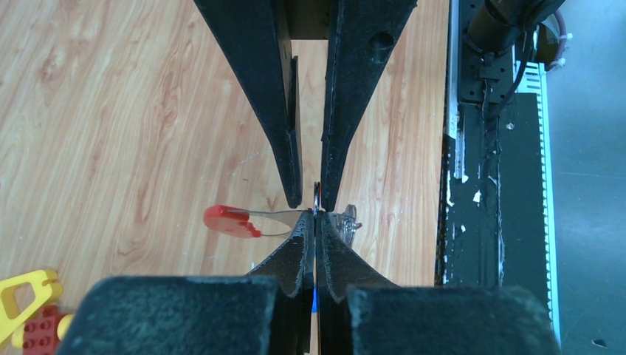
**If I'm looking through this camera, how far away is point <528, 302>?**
33 millimeters

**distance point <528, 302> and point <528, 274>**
409 millimeters

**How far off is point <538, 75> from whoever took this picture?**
432 millimeters

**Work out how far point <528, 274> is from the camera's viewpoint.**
365 millimeters

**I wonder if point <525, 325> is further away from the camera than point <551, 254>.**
no

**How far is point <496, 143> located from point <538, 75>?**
124 millimeters

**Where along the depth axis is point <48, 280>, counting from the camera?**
363 millimeters

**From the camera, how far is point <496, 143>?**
405 millimeters

